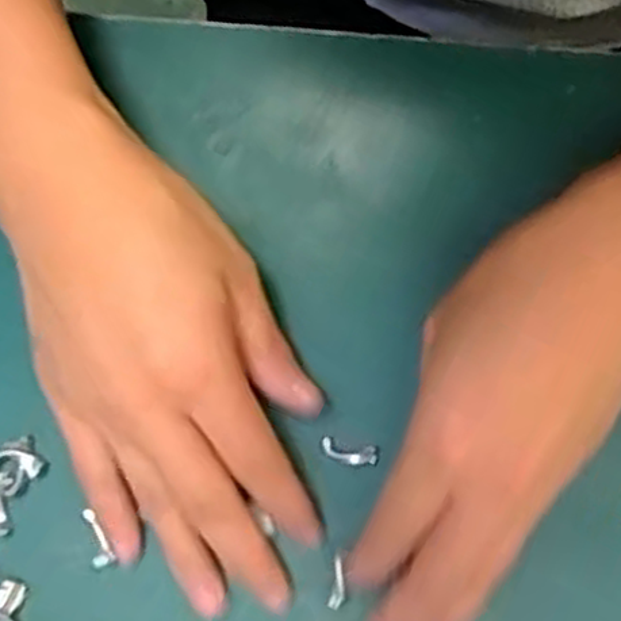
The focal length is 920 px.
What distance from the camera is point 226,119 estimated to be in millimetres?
353

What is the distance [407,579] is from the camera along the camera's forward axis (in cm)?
29.5

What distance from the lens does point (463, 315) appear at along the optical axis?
0.270 meters

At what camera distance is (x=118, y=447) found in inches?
12.38

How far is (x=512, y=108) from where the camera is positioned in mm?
332

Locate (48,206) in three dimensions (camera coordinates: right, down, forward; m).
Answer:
(-0.079, -0.034, 0.299)

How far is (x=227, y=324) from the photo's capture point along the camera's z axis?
0.301 m

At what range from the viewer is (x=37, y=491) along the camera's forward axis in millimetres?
347

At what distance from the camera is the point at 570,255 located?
0.259m

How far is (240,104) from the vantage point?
0.353 m
